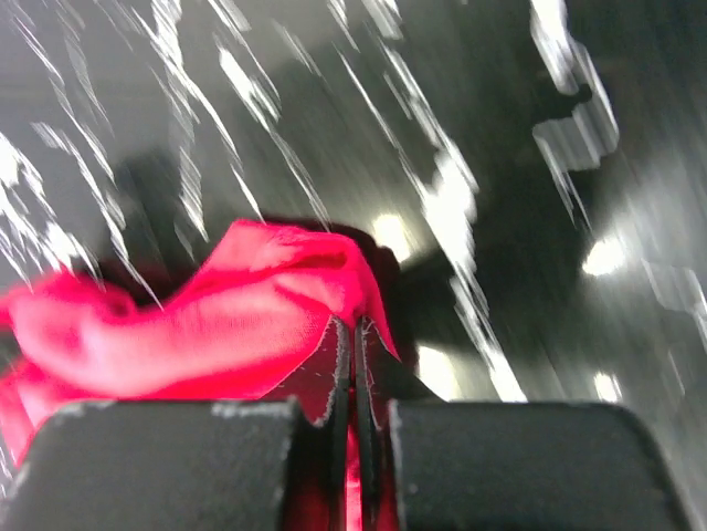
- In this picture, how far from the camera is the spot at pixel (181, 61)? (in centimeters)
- 15.1 cm
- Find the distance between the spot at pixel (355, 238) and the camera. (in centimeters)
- 14.5 cm
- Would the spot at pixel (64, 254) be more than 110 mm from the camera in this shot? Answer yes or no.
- yes
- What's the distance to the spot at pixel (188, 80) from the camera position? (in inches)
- 6.0 in
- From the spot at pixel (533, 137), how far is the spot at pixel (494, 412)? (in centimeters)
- 10.0 cm
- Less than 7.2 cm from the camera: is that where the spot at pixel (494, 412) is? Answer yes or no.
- yes
